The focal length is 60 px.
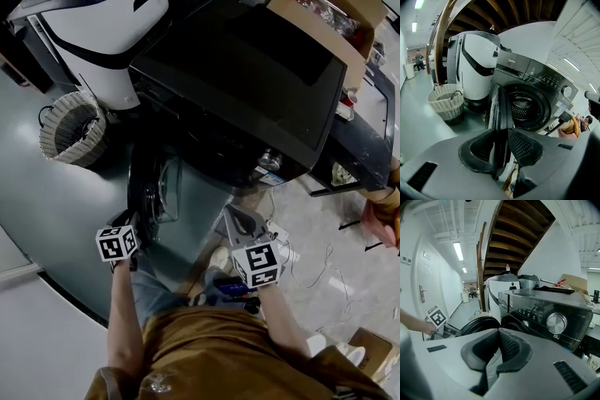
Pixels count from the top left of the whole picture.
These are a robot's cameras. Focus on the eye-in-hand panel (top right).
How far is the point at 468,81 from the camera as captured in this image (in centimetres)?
61.8

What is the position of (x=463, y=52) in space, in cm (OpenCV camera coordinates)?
(-37.7, -49.9, 45.6)

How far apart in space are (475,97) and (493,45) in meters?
0.66

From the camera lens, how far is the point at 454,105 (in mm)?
507

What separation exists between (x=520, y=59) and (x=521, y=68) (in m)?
0.05

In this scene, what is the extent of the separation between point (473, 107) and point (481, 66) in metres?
0.58

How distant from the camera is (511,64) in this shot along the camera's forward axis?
12.65 inches

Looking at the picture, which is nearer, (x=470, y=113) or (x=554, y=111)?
(x=554, y=111)

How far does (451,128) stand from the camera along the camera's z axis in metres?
0.61

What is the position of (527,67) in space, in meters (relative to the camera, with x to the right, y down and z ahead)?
(0.157, -0.187, 0.294)

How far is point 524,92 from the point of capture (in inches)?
14.74

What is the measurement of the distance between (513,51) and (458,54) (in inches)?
56.34

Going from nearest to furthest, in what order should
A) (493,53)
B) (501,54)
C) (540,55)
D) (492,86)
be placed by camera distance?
1. (501,54)
2. (492,86)
3. (493,53)
4. (540,55)

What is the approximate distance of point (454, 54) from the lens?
1.574ft

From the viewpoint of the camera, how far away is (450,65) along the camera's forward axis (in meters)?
0.57

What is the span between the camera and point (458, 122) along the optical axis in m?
0.69

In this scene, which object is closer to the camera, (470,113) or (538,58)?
(470,113)
